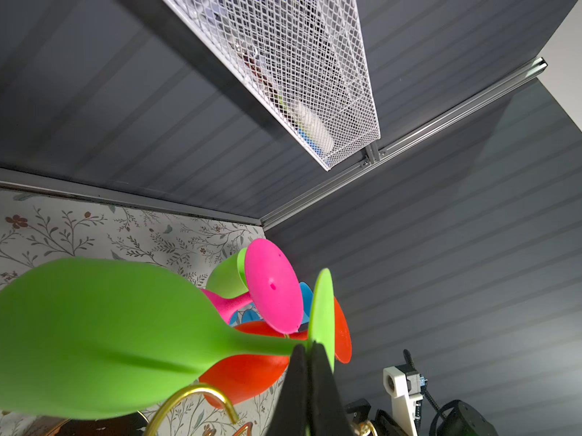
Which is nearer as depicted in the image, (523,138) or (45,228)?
(45,228)

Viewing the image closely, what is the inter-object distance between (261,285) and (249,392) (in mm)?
160

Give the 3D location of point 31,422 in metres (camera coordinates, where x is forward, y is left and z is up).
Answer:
(0.275, 0.272, -0.201)

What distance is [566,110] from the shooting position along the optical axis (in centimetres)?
60.1

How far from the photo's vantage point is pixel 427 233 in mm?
716

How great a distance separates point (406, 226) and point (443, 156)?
9.06 inches

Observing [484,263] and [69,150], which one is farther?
[484,263]

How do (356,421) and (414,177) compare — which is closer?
(356,421)

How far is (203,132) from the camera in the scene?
1.446ft

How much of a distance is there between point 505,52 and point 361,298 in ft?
2.339

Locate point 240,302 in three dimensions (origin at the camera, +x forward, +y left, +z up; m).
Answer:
(0.212, 0.042, -0.068)

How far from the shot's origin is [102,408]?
120 millimetres

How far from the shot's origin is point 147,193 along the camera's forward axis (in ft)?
1.785

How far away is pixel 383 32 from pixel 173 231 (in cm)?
52.5

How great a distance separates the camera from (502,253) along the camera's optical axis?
24.82 inches

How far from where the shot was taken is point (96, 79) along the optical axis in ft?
1.002

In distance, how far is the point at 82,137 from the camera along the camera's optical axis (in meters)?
0.370
